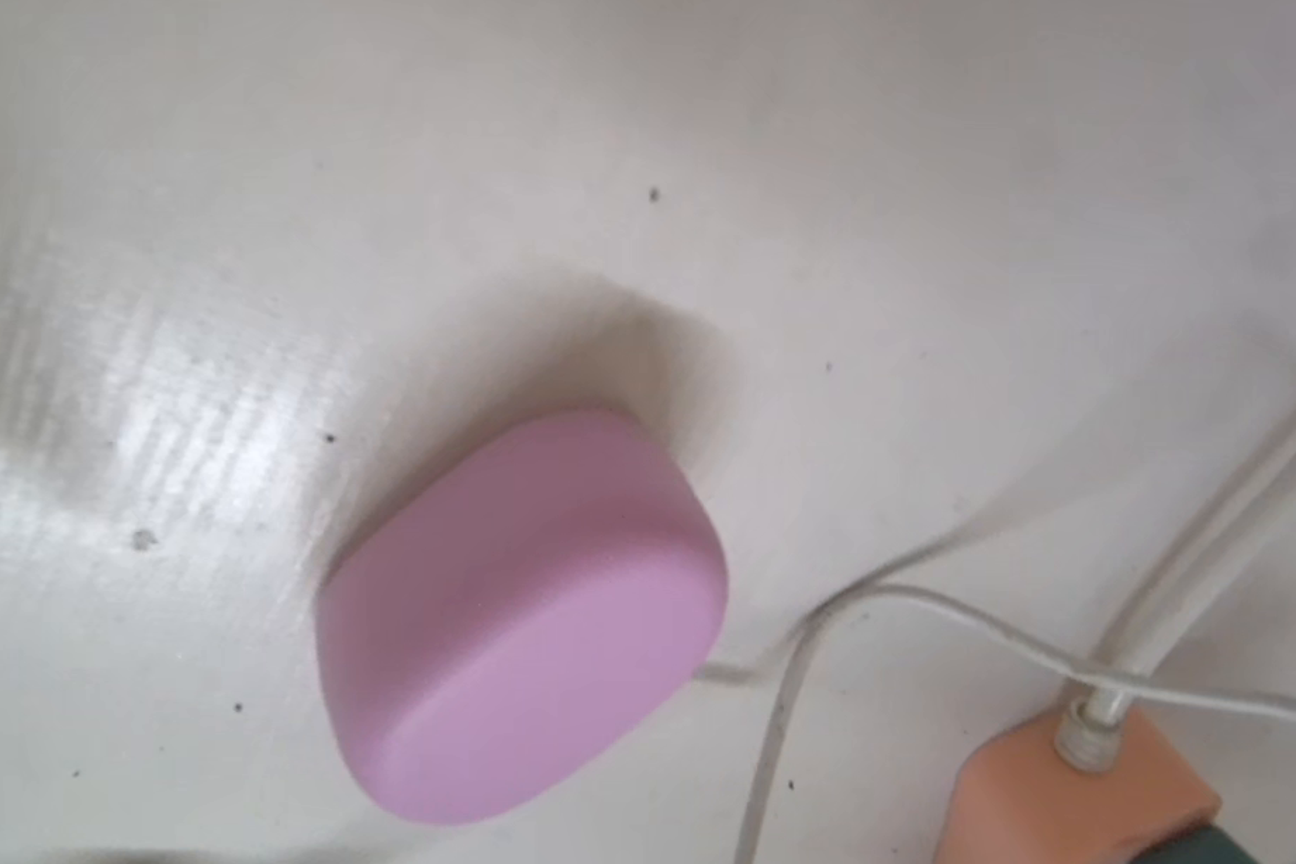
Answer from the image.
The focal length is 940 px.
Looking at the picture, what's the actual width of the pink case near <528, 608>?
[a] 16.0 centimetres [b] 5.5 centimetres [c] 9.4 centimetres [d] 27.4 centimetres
b
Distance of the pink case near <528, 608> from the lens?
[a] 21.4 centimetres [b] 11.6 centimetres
b
